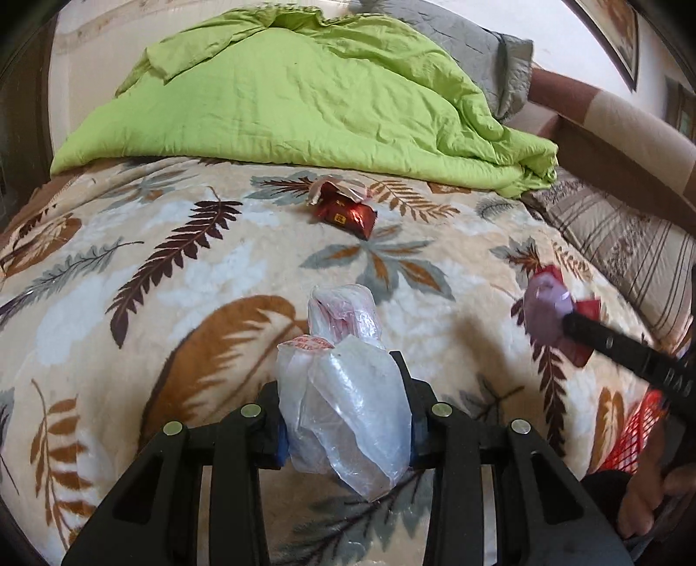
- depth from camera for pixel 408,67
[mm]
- About 514 millimetres.
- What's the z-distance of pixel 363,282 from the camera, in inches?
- Looks like 9.7 inches.
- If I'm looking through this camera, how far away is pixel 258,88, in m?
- Roughly 0.390 metres from the viewpoint.
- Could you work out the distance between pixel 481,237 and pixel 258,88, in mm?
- That's roughly 492 millimetres.
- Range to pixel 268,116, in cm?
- Its depth is about 39.8 centimetres.
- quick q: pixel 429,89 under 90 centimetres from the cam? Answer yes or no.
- yes
